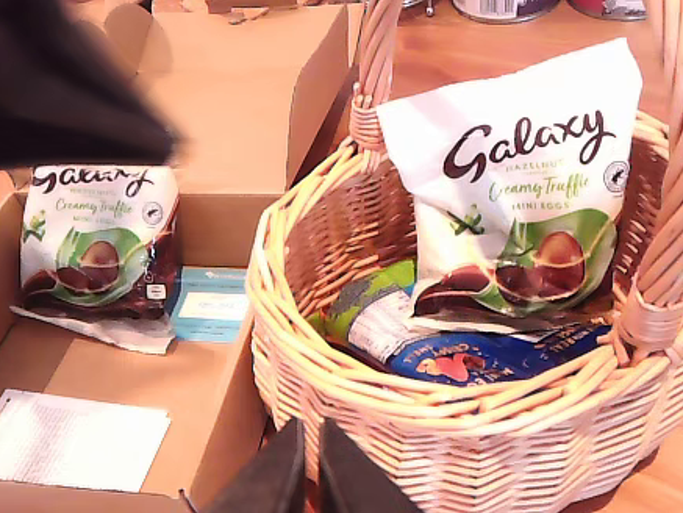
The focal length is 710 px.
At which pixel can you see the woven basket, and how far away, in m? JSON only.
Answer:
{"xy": [477, 460], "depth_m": 0.261}

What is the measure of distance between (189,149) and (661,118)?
1.110 ft

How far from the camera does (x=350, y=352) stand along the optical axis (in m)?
0.35

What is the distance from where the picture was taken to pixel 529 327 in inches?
13.59

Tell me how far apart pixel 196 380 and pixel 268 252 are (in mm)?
135

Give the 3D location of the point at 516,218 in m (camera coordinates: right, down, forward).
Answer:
(0.081, -0.017, 0.335)

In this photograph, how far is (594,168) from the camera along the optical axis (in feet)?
1.07

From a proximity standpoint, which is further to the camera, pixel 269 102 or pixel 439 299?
pixel 269 102

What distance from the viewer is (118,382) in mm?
417

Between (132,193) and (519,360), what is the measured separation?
237 millimetres

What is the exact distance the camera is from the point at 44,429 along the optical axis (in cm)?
39.7

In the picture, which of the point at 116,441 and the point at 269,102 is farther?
the point at 269,102

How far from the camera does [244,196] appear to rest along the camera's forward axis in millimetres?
434

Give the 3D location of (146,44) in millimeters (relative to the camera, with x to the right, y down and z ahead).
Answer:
(-170, -184, 618)

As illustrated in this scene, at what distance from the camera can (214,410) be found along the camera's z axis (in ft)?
1.02

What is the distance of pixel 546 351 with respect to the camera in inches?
12.94

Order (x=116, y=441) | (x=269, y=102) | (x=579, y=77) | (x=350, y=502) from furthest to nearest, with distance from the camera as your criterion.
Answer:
(x=269, y=102), (x=116, y=441), (x=579, y=77), (x=350, y=502)

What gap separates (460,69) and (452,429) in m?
0.43
